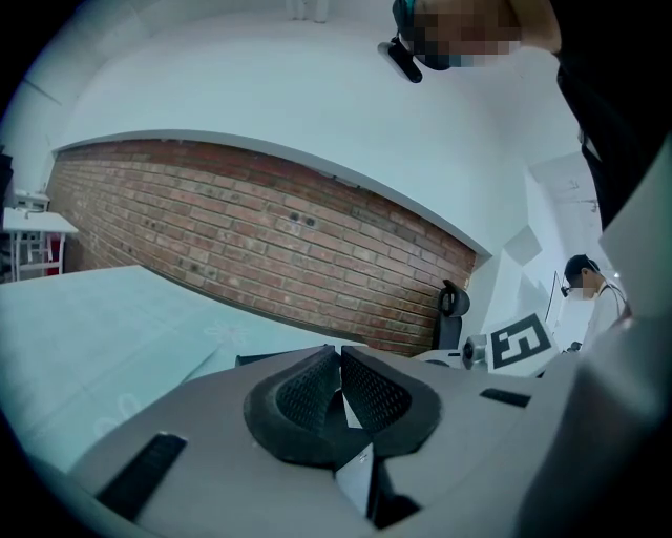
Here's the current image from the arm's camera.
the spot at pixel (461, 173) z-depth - 25.3 inches.
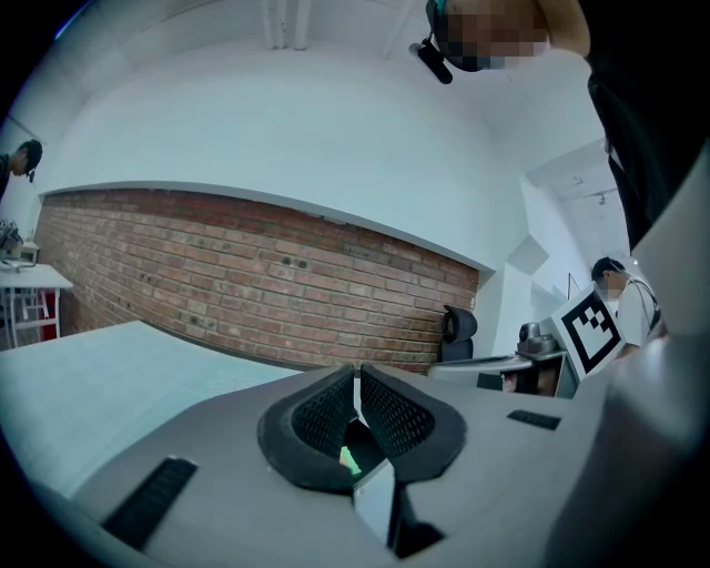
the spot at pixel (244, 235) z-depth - 25.1 inches.
